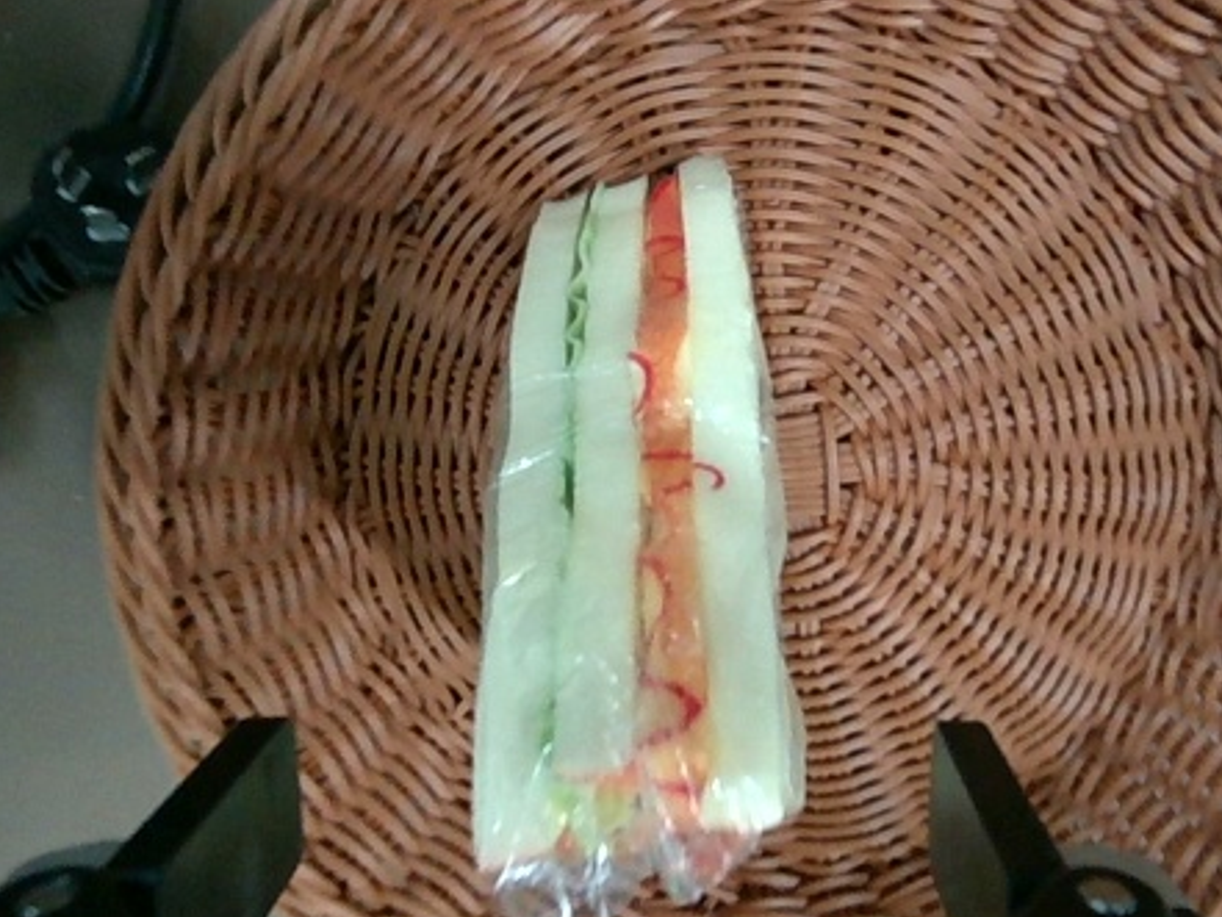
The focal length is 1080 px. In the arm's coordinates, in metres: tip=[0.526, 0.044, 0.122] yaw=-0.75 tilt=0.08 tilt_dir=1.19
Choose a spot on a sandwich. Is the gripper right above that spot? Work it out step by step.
Sandwich: pixel (635, 558)
Spot straight below the gripper: (623, 733)
Offset right in the picture ≈ 0.000 m
Offset up in the picture ≈ 0.022 m
Picture right, in the arm's axes = (cos(yaw), sin(yaw)) = (cos(-0.75), sin(-0.75)) = (0.732, -0.682)
Picture up, in the arm's axes = (-sin(yaw), cos(yaw)) = (0.682, 0.732)
Move = offset right × picture right + offset up × picture up = 0.000 × (0.732, -0.682) + 0.022 × (0.682, 0.732) = (0.015, 0.016) m
Target = tip + move = (0.526, 0.044) + (0.015, 0.016) = (0.541, 0.060) m
Length of the move = √(0.015² + 0.016²) = 0.022 m
Lined up (within 0.02 m)? 0.022 ≥ 0.02, so no
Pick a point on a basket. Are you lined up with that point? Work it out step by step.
Basket: pixel (1140, 267)
Spot straight below the gripper: (623, 733)
Offset right in the picture ≈ 0.117 m
Offset up in the picture ≈ 0.073 m
Picture right, in the arm's axes = (cos(yaw), sin(yaw)) = (cos(-0.75), sin(-0.75)) = (0.732, -0.682)
Picture up, in the arm's axes = (-sin(yaw), cos(yaw)) = (0.682, 0.732)
Move = offset right × picture right + offset up × picture up = 0.117 × (0.732, -0.682) + 0.073 × (0.682, 0.732) = (0.135, -0.026) m
Target = tip + move = (0.526, 0.044) + (0.135, -0.026) = (0.661, 0.018) m
Length of the move = √(0.135² + (-0.026)²) = 0.137 m
Lined up (within 0.02 m)? 0.137 ≥ 0.02, so no
